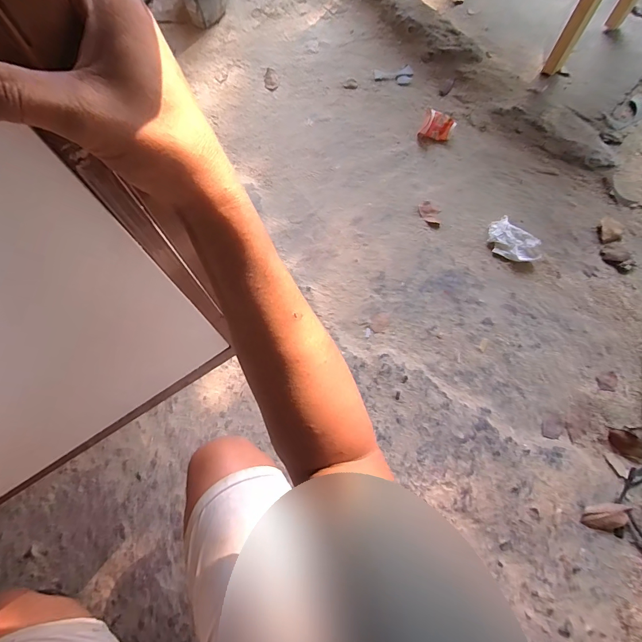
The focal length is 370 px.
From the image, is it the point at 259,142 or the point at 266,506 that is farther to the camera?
the point at 259,142

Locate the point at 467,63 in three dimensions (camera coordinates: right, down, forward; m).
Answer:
(0.462, -0.812, 1.174)

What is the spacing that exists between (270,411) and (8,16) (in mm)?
264

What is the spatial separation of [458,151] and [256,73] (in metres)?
0.716

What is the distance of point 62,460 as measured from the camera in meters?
0.568

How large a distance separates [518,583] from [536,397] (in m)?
0.373

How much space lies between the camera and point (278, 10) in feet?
4.400

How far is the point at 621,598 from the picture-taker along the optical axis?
2.284 ft

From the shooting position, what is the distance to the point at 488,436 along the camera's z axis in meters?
0.817

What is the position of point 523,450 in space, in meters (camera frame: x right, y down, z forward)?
(0.435, 0.278, 0.799)

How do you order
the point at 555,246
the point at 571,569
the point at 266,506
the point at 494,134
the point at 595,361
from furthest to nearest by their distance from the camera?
1. the point at 494,134
2. the point at 555,246
3. the point at 595,361
4. the point at 571,569
5. the point at 266,506

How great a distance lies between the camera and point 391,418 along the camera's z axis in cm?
83.5

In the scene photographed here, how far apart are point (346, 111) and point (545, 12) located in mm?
867

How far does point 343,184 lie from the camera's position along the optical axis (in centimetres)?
107.3

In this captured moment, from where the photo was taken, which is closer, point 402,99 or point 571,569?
point 571,569

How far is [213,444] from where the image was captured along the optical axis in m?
0.586

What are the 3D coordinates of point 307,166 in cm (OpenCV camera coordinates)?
(-4.0, -45.5, 109.8)

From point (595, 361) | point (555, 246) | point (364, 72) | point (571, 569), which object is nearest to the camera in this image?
point (571, 569)

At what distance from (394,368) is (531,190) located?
0.650m

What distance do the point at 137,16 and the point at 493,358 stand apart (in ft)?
2.925

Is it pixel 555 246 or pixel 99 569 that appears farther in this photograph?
pixel 555 246

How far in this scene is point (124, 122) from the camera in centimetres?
17.8

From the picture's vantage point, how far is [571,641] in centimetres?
69.3
